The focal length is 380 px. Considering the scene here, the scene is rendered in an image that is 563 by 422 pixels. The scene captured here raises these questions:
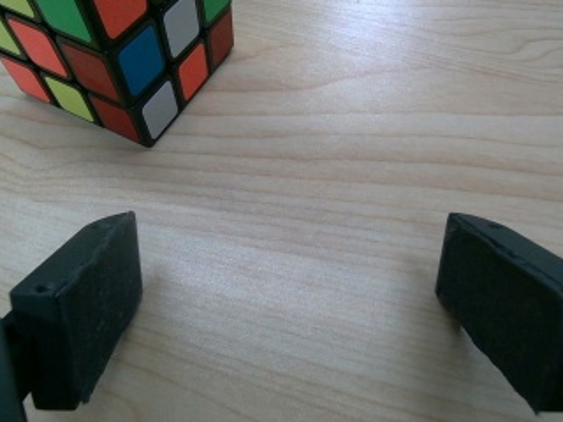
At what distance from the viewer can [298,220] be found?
0.114 m

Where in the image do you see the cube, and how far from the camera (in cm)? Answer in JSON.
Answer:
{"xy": [108, 58], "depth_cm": 9.2}

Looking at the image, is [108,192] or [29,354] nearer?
[29,354]

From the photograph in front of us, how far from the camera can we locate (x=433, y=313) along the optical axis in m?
0.103

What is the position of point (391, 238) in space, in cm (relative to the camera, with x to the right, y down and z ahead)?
(3.2, 0.8, 11.3)

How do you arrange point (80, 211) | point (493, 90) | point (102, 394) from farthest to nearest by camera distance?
1. point (493, 90)
2. point (80, 211)
3. point (102, 394)

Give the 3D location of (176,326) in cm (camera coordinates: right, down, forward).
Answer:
(-2.7, 3.0, 9.7)

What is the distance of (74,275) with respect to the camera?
62 millimetres

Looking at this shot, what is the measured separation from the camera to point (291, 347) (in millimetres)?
96

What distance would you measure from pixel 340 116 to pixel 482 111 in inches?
2.00

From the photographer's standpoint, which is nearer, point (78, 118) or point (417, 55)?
point (78, 118)

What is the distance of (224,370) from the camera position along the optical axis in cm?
9.3

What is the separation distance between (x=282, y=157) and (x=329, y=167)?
0.051ft

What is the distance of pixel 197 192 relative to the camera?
116 millimetres

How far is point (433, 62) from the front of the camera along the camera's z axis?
150 mm

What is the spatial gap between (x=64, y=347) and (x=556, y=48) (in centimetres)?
19.4

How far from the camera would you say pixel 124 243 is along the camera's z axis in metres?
0.079
